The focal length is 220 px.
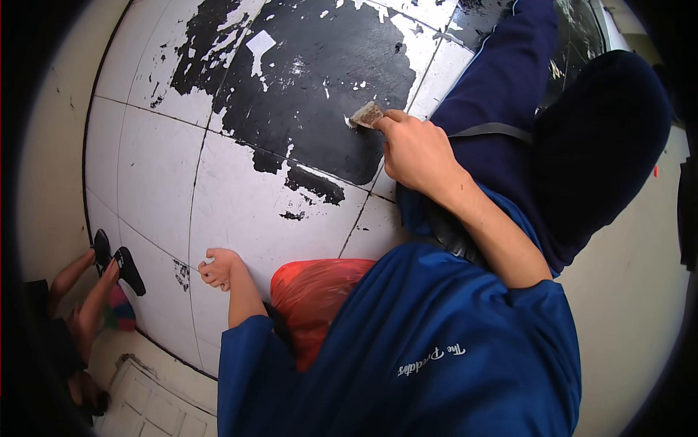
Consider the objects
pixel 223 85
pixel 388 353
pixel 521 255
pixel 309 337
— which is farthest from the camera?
pixel 223 85

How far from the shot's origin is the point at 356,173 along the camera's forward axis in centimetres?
45.1

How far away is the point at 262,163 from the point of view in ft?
1.42

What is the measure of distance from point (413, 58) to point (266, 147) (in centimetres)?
35.8

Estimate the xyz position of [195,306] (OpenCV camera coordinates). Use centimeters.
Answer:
(-58.6, 33.4, 59.8)

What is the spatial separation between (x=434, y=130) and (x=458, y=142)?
0.10m

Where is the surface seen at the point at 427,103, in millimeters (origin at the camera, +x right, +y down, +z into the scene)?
(146, -230, 403)

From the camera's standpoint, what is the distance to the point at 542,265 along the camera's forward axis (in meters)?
0.23

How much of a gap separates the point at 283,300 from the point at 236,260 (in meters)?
0.17

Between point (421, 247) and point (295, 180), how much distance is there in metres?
0.29

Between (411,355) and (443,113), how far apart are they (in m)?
0.38

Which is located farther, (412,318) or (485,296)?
(485,296)

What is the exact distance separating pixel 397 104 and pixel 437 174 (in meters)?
0.25

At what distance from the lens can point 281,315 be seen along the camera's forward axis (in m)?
0.39

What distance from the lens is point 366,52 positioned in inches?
14.15

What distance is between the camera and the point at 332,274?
0.42 meters

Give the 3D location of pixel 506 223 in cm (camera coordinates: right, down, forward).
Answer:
(18.5, 1.1, 23.2)

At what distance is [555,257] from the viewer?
0.849 feet

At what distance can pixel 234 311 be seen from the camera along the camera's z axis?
1.071 ft

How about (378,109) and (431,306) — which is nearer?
(431,306)

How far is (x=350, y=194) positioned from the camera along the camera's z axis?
46.8 centimetres

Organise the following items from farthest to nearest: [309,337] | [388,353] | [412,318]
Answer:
[309,337]
[412,318]
[388,353]

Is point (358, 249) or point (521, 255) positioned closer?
point (521, 255)
